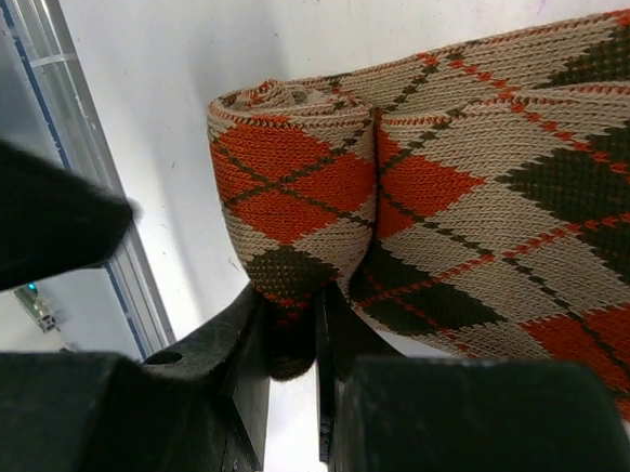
the spot at pixel (102, 272) depth value - 386 mm.
distance from the spot at pixel (107, 208) to the spot at pixel (102, 272) - 344 mm.
depth to the spot at pixel (596, 299) - 90 mm.
estimated depth of the spot at pixel (107, 208) - 81 mm.
depth at the spot at pixel (2, 215) - 72 mm.
the spot at pixel (231, 406) camera range - 67 mm.
